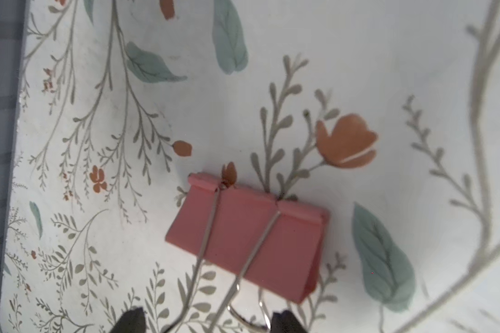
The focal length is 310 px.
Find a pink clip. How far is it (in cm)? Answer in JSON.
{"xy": [283, 269], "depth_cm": 9.5}
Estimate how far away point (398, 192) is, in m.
0.084
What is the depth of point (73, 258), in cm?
20.3
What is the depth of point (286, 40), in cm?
9.2
